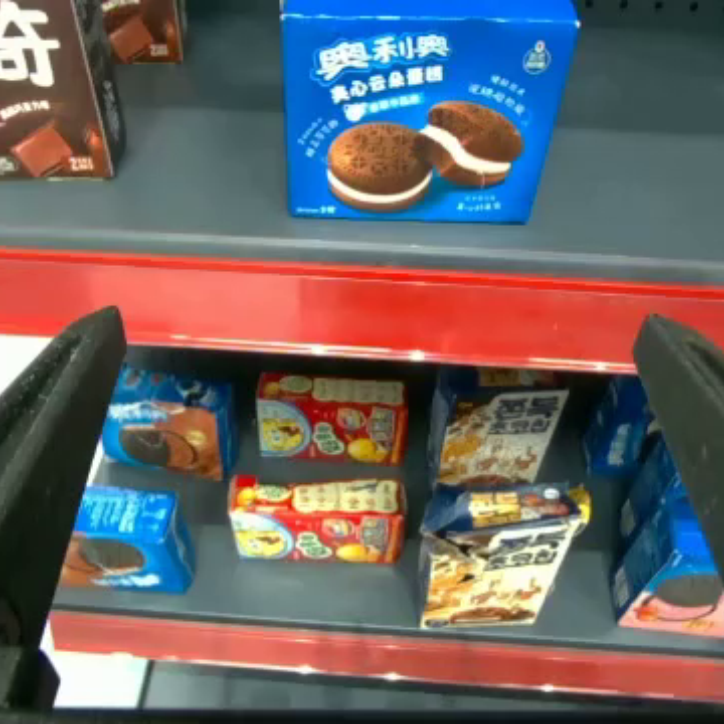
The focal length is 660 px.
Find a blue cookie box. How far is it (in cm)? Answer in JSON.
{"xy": [427, 111], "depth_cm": 25.0}
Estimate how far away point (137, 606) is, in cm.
54.9
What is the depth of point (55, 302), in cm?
27.9
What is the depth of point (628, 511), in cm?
58.0
